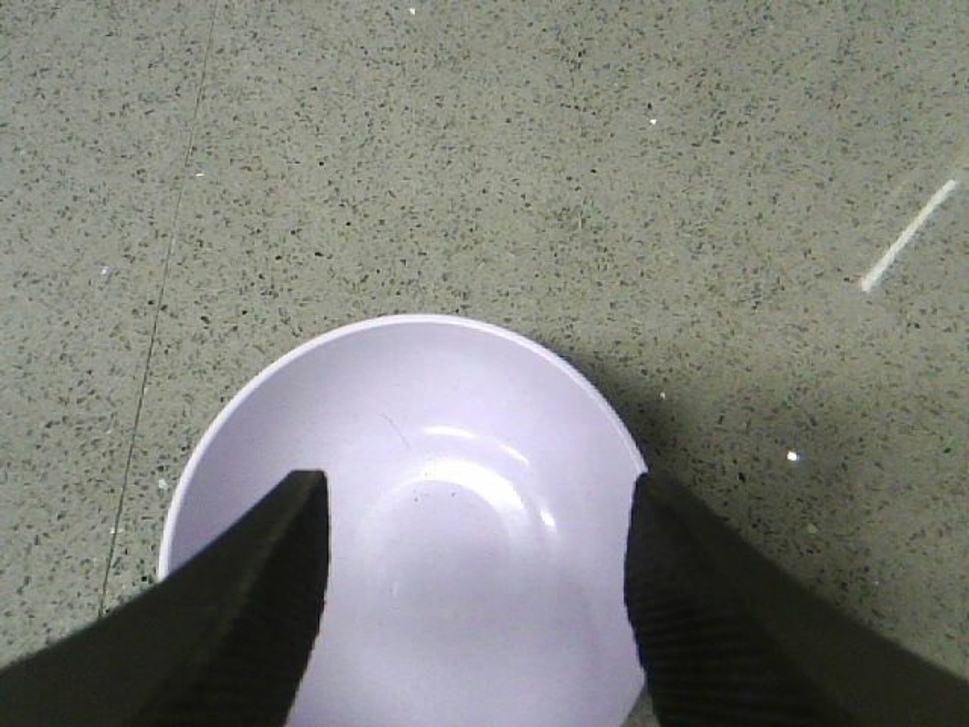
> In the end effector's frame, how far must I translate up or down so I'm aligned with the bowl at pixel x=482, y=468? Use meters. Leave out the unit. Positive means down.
0.057
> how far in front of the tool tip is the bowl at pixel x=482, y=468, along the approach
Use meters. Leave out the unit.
0.113
